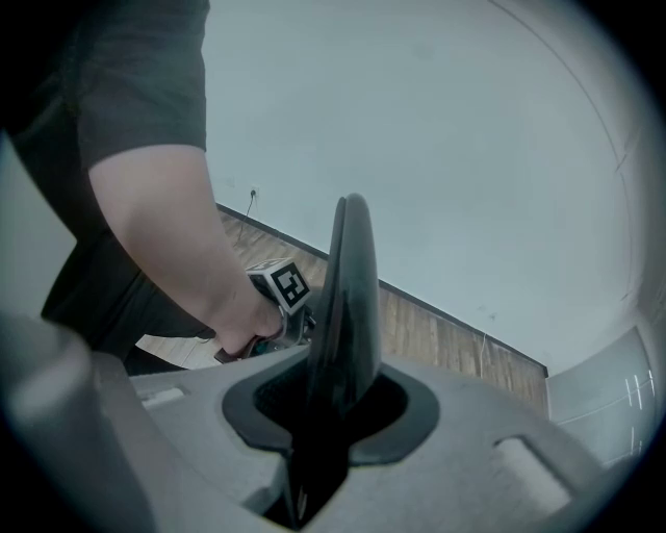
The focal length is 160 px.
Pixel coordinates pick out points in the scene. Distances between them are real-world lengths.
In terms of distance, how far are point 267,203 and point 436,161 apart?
1.167 m

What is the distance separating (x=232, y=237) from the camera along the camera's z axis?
44.78 inches

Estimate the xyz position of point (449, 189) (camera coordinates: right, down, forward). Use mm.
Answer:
(610, -412, 685)

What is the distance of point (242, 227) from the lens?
4.057ft

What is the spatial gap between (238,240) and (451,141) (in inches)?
59.54

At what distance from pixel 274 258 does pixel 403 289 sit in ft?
3.592

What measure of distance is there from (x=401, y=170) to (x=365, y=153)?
20.7 centimetres

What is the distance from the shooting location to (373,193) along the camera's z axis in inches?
33.89

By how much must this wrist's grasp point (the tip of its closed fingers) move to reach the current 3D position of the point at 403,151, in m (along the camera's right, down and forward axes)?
(0.350, -0.635, 0.545)

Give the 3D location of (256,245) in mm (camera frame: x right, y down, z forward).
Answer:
(-629, -174, 1178)

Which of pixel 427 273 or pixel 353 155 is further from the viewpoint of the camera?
pixel 427 273

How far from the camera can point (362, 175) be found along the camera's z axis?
2.653 ft

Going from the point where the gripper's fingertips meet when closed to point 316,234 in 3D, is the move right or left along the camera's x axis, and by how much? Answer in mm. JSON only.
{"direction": "left", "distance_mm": 134}

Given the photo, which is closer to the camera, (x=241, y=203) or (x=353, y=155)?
(x=353, y=155)

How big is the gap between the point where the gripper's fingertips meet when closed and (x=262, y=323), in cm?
10.1

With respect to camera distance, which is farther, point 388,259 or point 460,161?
point 388,259

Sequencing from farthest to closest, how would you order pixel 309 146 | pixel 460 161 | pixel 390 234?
pixel 390 234, pixel 309 146, pixel 460 161

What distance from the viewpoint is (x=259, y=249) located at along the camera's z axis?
3.822ft

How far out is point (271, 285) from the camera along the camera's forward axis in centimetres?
17.8

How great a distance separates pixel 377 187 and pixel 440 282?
87.2 centimetres

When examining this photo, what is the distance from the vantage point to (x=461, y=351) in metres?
1.153

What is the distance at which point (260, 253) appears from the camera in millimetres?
1149

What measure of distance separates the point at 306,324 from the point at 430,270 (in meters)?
1.141

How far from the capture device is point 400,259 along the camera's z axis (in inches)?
43.47

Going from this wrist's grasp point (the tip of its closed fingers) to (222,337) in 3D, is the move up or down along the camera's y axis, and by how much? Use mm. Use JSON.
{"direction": "down", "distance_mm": 33}

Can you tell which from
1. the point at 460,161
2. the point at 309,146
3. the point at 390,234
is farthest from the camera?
the point at 390,234

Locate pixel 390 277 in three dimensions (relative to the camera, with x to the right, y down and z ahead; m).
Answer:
(0.457, 0.087, 1.248)
